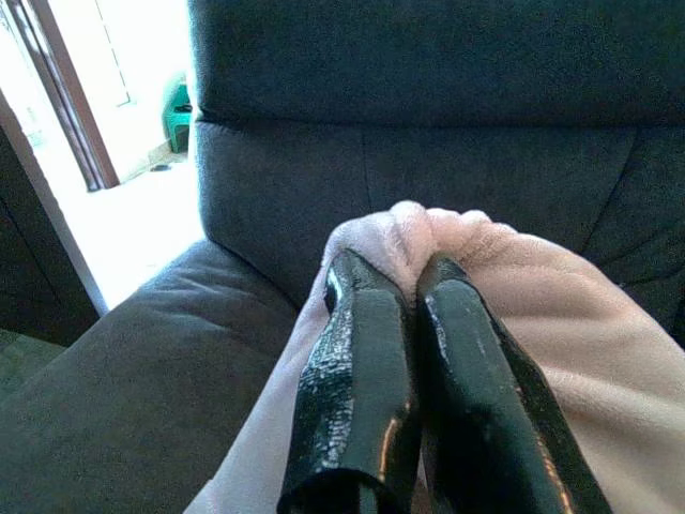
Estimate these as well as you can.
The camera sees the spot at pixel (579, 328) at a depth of 10.4 centimeters.
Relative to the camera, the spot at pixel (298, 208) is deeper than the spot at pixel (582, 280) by 44.7 centimeters.
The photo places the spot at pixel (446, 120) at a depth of 50.7 centimeters.
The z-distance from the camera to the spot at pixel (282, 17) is 48.9 centimeters.
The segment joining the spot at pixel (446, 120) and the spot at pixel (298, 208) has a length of 21.2 centimeters.
